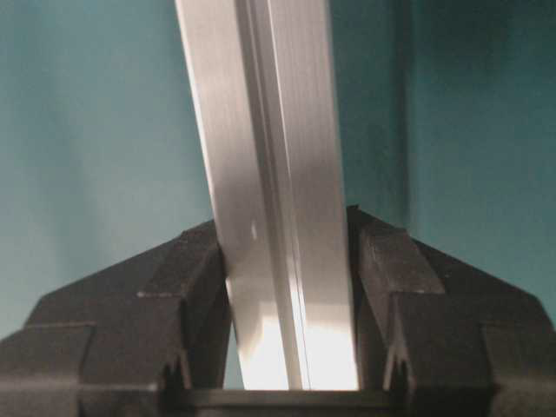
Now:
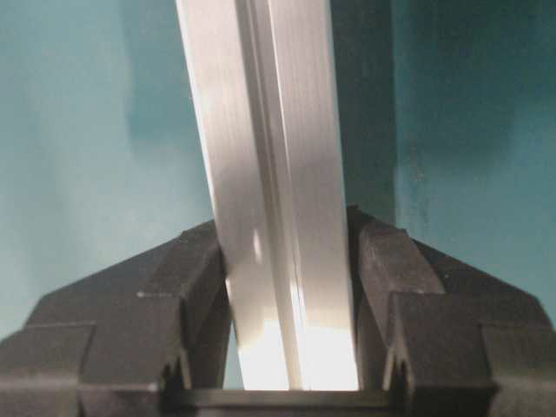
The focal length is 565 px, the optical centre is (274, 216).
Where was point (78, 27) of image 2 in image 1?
[106, 28]
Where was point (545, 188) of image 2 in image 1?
[492, 156]
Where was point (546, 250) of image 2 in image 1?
[495, 208]
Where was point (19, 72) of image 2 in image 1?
[57, 66]
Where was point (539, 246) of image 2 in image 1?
[490, 205]
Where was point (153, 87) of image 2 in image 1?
[167, 76]
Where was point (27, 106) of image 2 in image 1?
[63, 94]
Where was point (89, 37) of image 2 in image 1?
[114, 36]
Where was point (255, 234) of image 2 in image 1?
moved
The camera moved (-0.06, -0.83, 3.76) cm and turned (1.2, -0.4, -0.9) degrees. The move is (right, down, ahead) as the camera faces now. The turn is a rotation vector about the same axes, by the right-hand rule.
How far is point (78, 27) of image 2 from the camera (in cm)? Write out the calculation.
In image 1: (106, 28)
Lens distortion: small
With the camera's turn undone = (106, 28) rotated by (-1.2, 0.4, 0.9) degrees = (114, 39)
Shift in x = 114 - 78 = 36 px
Pixels from centre = 114 - 274 = -160 px
Depth = (focal length * move right - pixels from centre * move ahead) / shift = (565 * (-0.06) - (-160) * 3.76) / 36 = (-33.9 - (-601.6)) / 36 = 567.7 / 36 = 15.8 cm
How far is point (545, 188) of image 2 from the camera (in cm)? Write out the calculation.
In image 1: (492, 156)
Lens distortion: small
With the camera's turn undone = (492, 156) rotated by (-1.2, 0.4, 0.9) degrees = (497, 171)
Shift in x = 497 - 545 = -48 px
Pixels from centre = 497 - 274 = 223 px
Depth = (focal length * move right - pixels from centre * move ahead) / shift = (565 * (-0.06) - 223 * 3.76) / (-48) = (-33.9 - 838.48) / (-48) = -872.38 / (-48) = 18.2 cm
